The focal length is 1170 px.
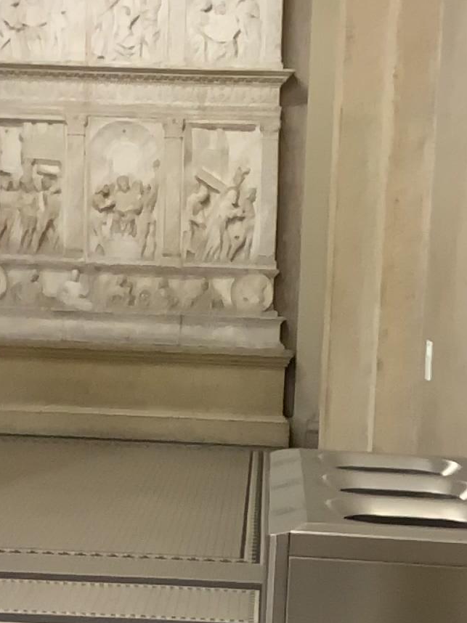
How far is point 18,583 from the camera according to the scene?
4786 mm

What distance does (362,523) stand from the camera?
2.26m

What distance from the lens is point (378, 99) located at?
465 centimetres

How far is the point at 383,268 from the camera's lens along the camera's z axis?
14.8 feet

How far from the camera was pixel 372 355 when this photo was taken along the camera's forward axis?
452 centimetres

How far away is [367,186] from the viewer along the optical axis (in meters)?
4.66

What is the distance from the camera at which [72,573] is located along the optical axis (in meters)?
4.79
